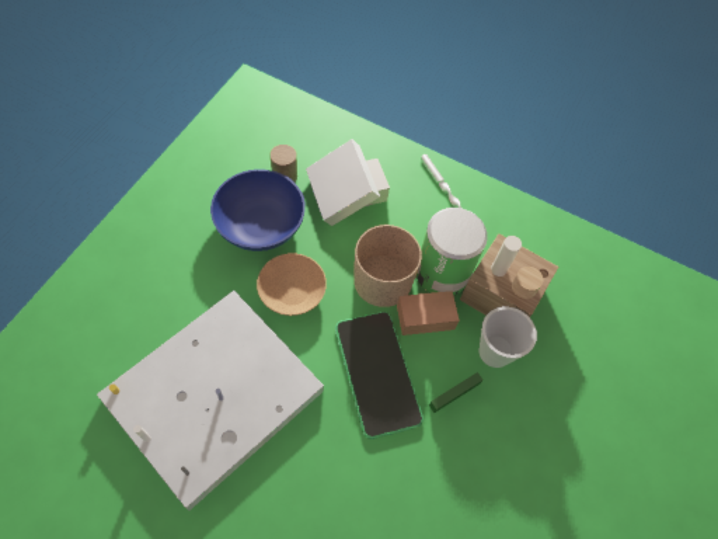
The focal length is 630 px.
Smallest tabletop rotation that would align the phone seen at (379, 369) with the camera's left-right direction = 75°
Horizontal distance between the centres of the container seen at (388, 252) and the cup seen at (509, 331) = 17.4 centimeters
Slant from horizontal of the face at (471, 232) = 0°
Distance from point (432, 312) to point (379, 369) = 9.9 centimeters
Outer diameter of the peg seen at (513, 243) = 2.0 centimeters
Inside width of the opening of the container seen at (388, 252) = 7.9 centimeters
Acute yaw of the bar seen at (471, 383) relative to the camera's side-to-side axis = 32°
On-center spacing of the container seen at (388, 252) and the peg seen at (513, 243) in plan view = 14.2 centimeters
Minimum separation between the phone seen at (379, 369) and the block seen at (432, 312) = 0.8 centimeters
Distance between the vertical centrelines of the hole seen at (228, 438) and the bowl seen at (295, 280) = 20.8 centimeters
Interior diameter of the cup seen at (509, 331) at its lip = 5.8 centimeters
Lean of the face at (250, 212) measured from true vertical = 88°
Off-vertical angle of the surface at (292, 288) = 90°
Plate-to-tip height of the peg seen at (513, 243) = 6.5 centimeters
